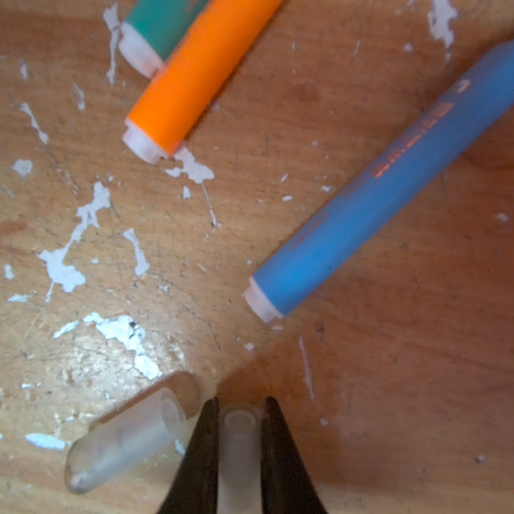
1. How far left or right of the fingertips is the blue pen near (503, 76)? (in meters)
Roughly 0.071 m to the right for the blue pen near (503, 76).
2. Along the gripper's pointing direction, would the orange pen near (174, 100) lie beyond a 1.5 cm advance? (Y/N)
Y.
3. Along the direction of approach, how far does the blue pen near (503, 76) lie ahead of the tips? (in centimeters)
2.5 cm in the pointing direction.
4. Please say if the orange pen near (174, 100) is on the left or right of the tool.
Left.
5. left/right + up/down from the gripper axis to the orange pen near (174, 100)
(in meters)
Aligning the claw with the orange pen near (174, 100) in the gripper frame takes 0.017 m to the left and 0.086 m up.
